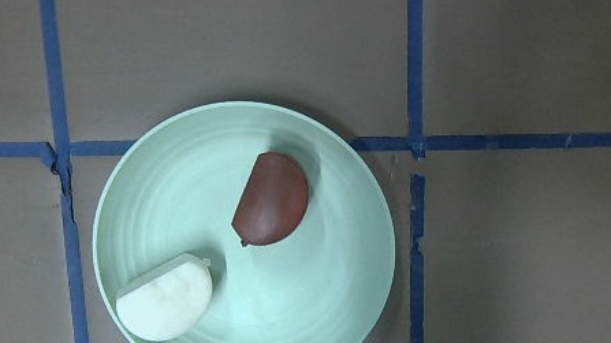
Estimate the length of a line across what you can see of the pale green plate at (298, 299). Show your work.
True span ~ 20.0 cm
Edge pixels: (93, 248), (394, 248)
Span in the image = 394 - 93 = 301 px
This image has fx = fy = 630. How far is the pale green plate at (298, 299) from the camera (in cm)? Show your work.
Distance = focal length * true span / span in the image = 630 * 20.0 / 301 = 41.9 cm
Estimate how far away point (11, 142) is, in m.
0.428
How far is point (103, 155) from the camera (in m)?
0.433
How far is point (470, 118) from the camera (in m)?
0.439
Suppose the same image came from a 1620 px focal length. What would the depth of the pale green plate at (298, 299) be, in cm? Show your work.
Distance = focal length * true span / span in the image = 1620 * 20.0 / 301 = 107.6 cm
